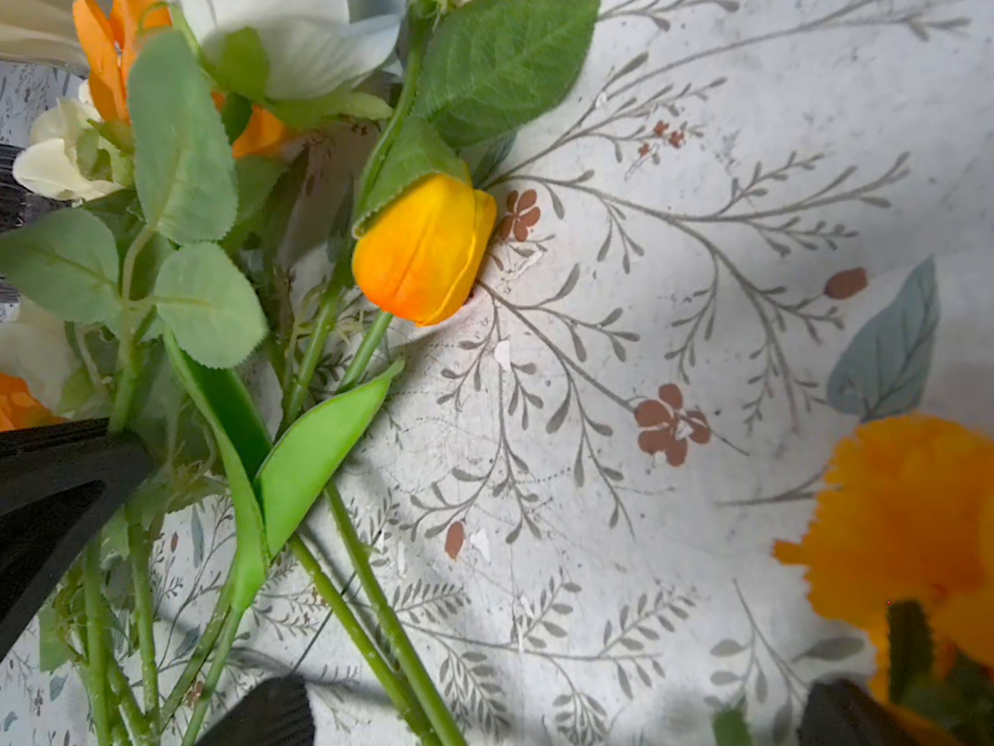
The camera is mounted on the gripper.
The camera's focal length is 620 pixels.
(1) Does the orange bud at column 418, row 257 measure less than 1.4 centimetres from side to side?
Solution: no
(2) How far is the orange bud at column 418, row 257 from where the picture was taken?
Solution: 17.6 centimetres
